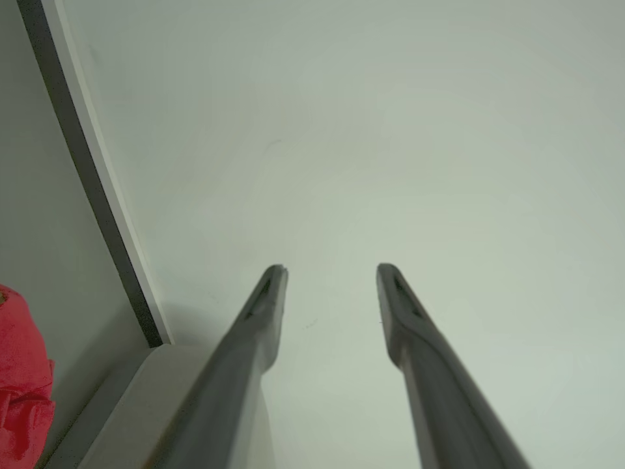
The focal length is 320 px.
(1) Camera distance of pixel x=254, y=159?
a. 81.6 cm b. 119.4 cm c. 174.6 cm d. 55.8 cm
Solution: d
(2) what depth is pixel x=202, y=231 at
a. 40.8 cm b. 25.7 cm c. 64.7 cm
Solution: c
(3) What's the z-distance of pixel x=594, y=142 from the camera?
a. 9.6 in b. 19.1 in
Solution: b
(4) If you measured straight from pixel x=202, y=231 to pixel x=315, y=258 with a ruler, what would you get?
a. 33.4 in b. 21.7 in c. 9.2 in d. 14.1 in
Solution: c
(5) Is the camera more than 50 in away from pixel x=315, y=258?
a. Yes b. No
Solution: b
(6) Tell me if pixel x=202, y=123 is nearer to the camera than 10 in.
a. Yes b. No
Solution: b
